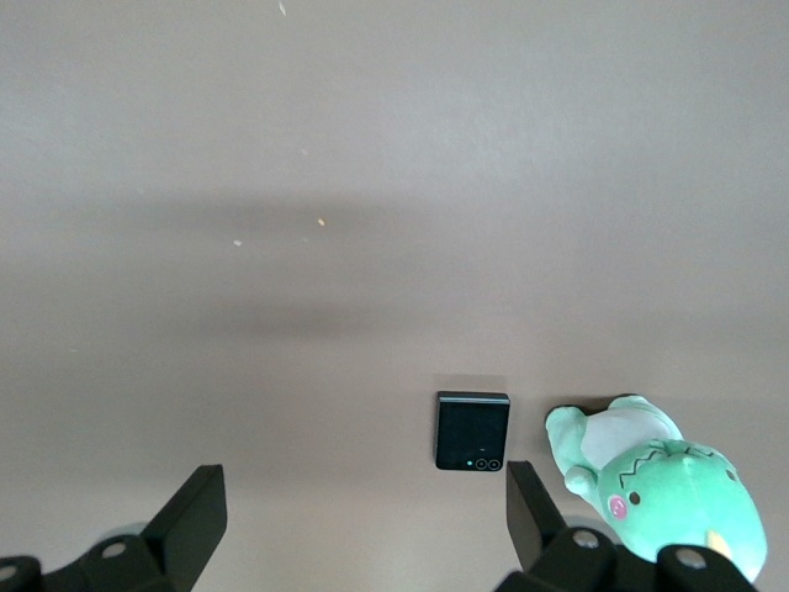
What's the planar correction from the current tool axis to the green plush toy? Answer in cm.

19.5 centimeters to the right, then 9.0 centimeters down.

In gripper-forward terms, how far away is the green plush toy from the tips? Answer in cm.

Around 14.9 centimeters.

